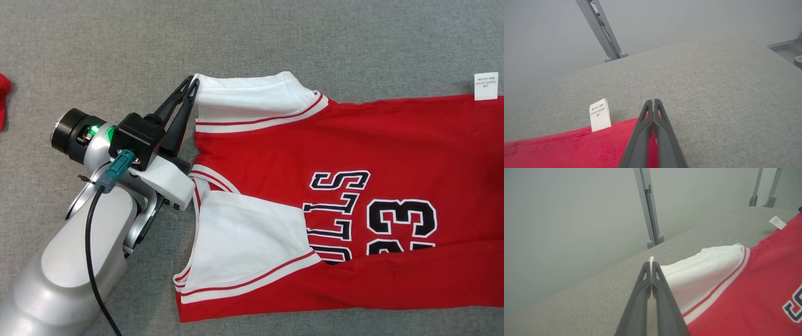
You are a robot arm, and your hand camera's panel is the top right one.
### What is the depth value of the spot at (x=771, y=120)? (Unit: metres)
0.118

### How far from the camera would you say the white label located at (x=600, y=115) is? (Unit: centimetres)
12.5

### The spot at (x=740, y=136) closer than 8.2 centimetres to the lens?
no

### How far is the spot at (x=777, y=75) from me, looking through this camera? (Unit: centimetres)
15.9

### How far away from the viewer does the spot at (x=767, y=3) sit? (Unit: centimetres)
49.9

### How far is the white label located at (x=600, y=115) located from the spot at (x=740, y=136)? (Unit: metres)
0.144

